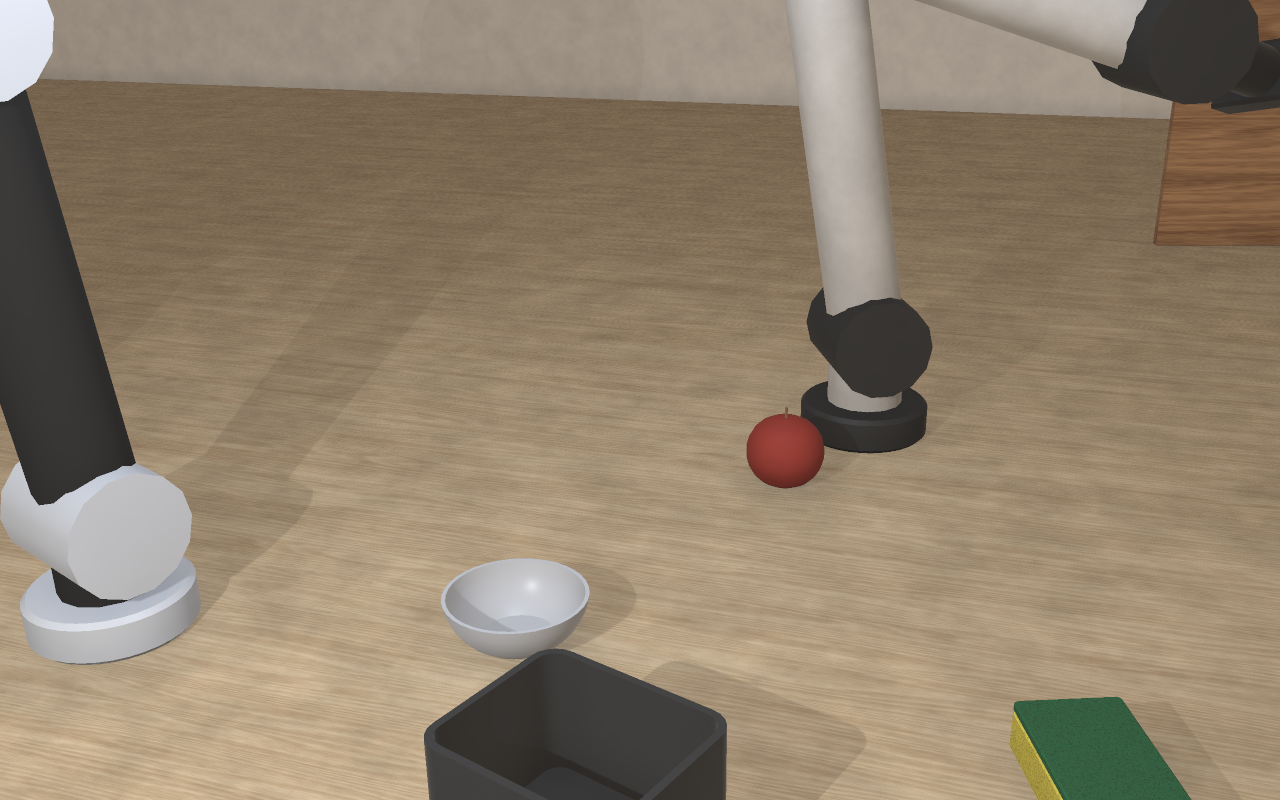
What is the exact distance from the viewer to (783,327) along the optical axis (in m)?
1.641

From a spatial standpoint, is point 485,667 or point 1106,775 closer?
point 1106,775

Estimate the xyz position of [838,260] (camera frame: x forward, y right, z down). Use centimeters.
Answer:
(122.6, 19.1, -13.4)

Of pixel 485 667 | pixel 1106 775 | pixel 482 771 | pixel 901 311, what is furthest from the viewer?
pixel 901 311

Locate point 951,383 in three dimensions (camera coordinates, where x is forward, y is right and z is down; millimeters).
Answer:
(1446, 353, -19)

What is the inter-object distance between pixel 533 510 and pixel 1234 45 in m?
0.715

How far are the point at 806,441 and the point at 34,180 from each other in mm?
665

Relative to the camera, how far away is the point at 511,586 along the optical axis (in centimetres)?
99.3

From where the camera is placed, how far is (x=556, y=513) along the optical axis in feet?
3.793

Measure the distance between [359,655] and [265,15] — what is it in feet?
10.534

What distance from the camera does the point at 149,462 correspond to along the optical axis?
4.179ft

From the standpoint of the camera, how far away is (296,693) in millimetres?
900

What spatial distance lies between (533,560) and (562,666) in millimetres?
213

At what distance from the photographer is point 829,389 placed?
1.302 metres

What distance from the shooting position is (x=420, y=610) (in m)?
1.002

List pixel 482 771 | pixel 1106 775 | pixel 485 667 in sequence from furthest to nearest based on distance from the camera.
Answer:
pixel 485 667 > pixel 1106 775 > pixel 482 771

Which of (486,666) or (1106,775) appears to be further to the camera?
(486,666)

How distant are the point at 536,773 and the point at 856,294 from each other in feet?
2.004

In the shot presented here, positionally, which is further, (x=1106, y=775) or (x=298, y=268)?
(x=298, y=268)

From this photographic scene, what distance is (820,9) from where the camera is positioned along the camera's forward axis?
3.707ft

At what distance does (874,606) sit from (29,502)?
0.637 metres

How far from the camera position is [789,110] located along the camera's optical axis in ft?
10.727

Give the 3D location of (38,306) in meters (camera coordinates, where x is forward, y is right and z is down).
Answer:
(0.851, -0.401, -0.062)
